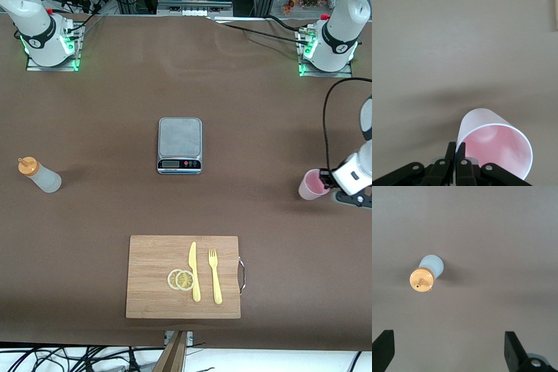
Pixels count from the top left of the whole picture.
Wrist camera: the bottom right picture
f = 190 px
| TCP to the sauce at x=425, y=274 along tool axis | 25.2 cm |
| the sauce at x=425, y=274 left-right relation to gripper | left |
